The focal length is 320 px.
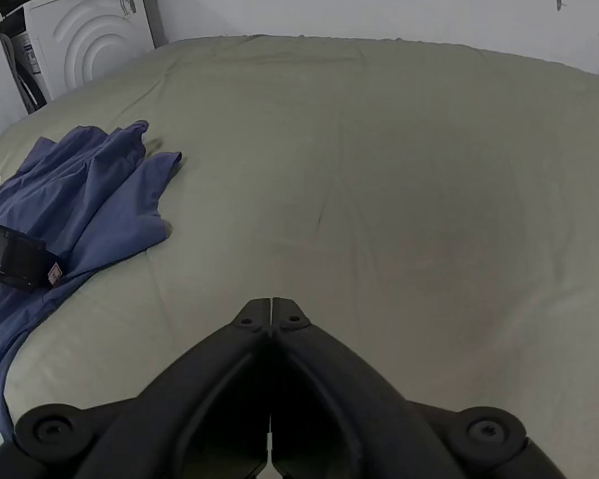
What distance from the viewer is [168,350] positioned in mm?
226

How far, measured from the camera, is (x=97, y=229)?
308mm

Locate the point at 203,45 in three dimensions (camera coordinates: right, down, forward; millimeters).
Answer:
(-330, -654, 904)

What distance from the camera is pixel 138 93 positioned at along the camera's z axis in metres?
0.61

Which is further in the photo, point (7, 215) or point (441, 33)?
point (441, 33)

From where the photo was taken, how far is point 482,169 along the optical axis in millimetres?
343

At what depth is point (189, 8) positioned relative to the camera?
1.06m

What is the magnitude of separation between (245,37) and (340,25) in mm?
348

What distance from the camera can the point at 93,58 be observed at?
870mm

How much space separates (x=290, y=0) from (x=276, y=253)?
106.6 cm

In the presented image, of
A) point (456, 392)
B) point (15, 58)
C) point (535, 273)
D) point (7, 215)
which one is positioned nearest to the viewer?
point (456, 392)

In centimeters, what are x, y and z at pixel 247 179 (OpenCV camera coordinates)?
(-6.1, -7.0, 36.5)

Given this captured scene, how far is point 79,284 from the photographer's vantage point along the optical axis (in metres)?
0.27

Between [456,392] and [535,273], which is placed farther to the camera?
[535,273]

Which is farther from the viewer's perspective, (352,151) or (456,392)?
(352,151)

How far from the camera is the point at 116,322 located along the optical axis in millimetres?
242

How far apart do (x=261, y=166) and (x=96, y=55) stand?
1.04 m

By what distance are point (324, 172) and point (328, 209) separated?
62mm

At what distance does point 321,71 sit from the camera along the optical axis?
0.61 metres

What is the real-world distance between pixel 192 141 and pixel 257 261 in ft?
0.83

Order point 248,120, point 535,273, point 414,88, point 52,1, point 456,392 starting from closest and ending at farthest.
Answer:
point 456,392 → point 535,273 → point 248,120 → point 414,88 → point 52,1

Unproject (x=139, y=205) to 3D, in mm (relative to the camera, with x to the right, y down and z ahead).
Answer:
(-181, -32, 326)

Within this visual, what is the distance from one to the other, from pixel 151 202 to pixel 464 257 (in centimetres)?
33.3
